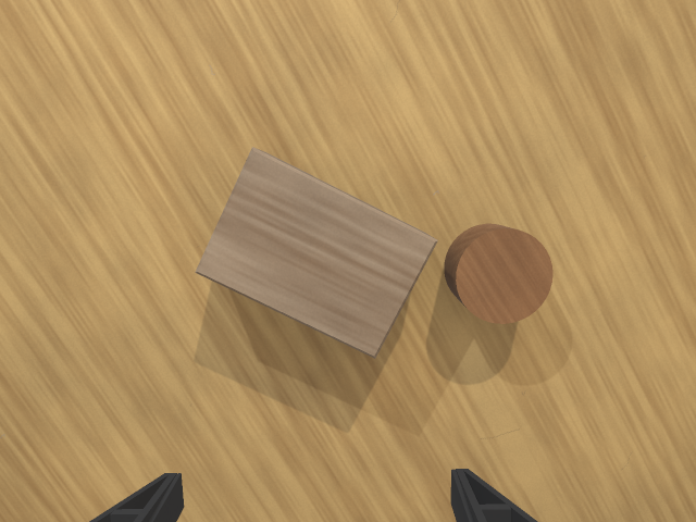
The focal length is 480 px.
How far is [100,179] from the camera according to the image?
206mm

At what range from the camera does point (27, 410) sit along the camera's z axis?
223 millimetres

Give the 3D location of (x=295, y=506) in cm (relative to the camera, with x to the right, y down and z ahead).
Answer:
(-2.5, 11.7, 23.1)

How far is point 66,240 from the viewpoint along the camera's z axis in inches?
8.29

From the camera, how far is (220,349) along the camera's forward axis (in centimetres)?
21.8

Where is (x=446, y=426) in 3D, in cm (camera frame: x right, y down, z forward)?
(4.6, 7.7, 22.5)

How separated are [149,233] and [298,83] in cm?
9.0

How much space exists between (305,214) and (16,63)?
13.8cm

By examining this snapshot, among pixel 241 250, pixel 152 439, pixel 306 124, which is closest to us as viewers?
pixel 241 250

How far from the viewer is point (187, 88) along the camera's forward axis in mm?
201

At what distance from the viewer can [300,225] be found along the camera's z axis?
0.178 metres

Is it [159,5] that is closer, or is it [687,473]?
[159,5]

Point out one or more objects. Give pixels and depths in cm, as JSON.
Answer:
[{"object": "block", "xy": [314, 253], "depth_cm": 18.0}, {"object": "cylinder", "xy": [498, 272], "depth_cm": 18.9}]

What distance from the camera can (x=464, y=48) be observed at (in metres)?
0.199

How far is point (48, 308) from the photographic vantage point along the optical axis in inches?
8.47

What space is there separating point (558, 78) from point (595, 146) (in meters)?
0.032

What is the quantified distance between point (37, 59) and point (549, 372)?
0.257m

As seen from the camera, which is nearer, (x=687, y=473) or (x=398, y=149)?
(x=398, y=149)
